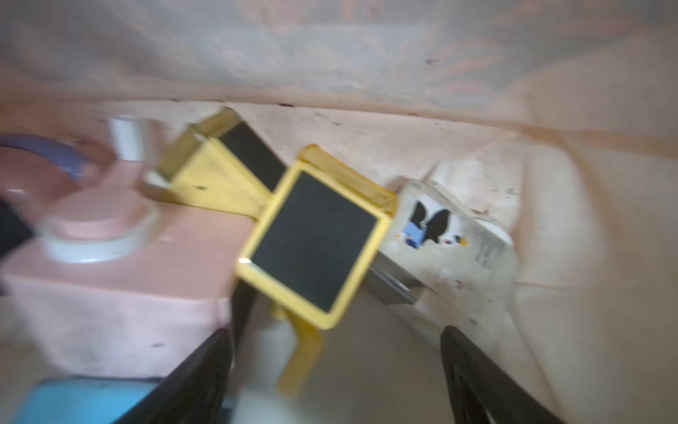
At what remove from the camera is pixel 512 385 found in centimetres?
6.5

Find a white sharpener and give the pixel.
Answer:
(440, 235)

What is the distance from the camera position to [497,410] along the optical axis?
6.4 centimetres

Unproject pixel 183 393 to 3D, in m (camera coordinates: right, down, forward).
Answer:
(-0.043, 0.049, 0.067)

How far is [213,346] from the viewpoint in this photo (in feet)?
0.272

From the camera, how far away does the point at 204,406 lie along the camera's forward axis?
3.11 inches

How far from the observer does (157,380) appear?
0.095 metres

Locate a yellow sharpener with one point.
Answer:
(315, 242)

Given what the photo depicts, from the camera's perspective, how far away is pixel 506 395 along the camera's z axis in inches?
2.46

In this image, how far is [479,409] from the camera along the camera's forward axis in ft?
0.252

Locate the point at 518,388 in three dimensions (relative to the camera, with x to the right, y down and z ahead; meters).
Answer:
(0.050, 0.045, 0.064)

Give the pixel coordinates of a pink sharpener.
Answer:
(109, 293)

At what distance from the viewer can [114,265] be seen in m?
0.086
